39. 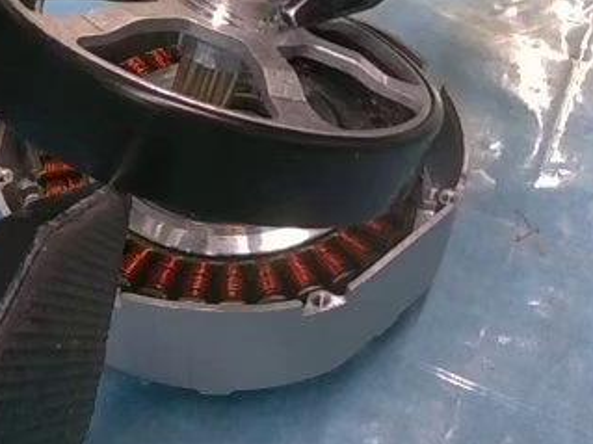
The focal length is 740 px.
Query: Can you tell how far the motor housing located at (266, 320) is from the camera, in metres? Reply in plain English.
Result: Looking through the camera, the motor housing located at (266, 320) is about 0.125 m away.
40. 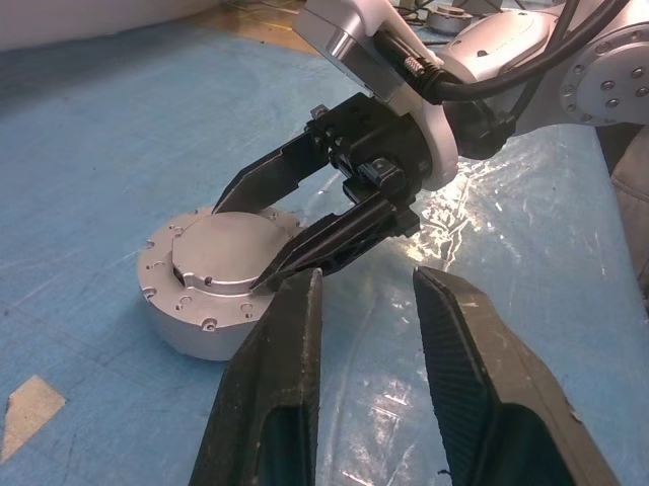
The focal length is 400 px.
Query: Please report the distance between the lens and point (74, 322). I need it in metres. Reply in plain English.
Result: In this image, the depth of point (74, 322) is roughly 0.218 m.
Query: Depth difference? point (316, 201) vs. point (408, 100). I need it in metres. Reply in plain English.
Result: Compared with point (408, 100), point (316, 201) is farther from the lens by 0.144 m.
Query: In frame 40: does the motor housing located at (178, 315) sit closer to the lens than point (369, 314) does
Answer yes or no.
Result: Yes.
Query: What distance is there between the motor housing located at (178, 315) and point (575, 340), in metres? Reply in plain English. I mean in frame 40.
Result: A straight line from the motor housing located at (178, 315) to point (575, 340) would be 0.233 m long.
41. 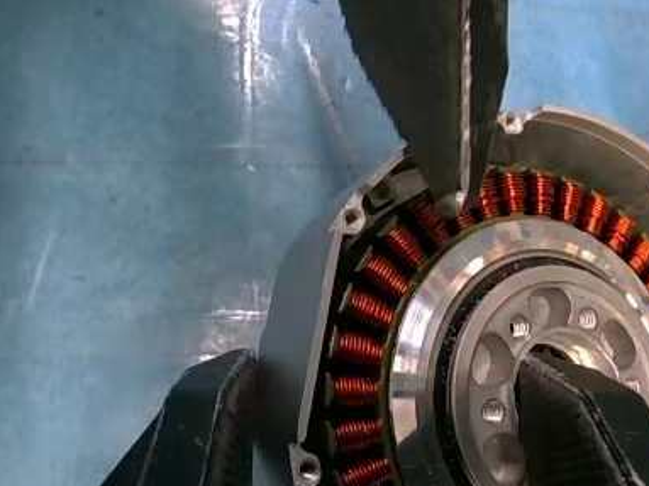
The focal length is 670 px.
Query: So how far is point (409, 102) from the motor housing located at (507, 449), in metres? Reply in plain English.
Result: The direct distance between point (409, 102) and the motor housing located at (507, 449) works out to 0.054 m.
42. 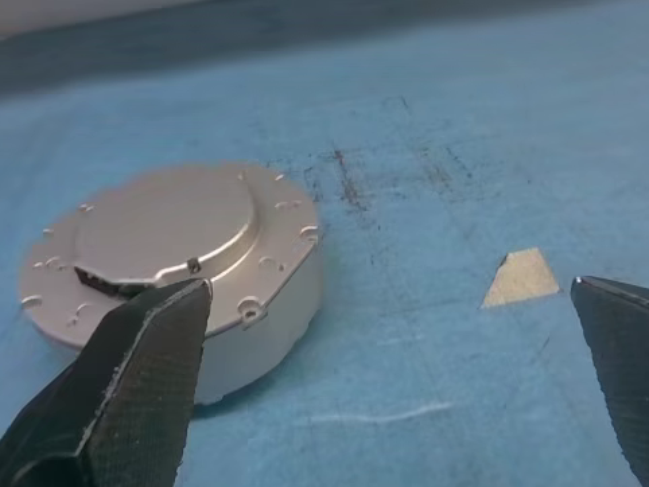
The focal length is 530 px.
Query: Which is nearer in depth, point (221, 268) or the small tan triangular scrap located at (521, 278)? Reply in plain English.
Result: Of point (221, 268) and the small tan triangular scrap located at (521, 278), the one in front from the camera's view is point (221, 268).
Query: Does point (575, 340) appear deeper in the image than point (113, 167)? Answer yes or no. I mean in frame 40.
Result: No.
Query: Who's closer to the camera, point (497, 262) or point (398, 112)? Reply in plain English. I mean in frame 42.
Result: When point (497, 262) and point (398, 112) are compared by distance to the camera, the closer is point (497, 262).
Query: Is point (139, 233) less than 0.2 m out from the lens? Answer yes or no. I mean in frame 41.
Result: Yes.
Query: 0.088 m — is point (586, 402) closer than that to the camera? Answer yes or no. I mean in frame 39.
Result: No.
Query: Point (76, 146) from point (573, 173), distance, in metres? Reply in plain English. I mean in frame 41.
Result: The distance separating point (76, 146) and point (573, 173) is roughly 0.102 m.
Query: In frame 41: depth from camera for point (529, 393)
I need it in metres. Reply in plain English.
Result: The depth at point (529, 393) is 0.091 m.
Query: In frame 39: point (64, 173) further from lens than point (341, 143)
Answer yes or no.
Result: Yes.
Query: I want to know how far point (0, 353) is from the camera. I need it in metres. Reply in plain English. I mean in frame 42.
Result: The camera sees point (0, 353) at a depth of 0.226 m.
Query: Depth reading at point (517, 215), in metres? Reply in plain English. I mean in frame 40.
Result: Measured from the camera, point (517, 215) is 0.343 m away.
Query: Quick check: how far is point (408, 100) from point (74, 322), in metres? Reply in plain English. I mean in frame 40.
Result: The straight-line distance between point (408, 100) and point (74, 322) is 0.208 m.
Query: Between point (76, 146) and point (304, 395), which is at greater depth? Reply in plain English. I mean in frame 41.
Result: Of the pair point (76, 146) and point (304, 395), the one farther out is point (76, 146).
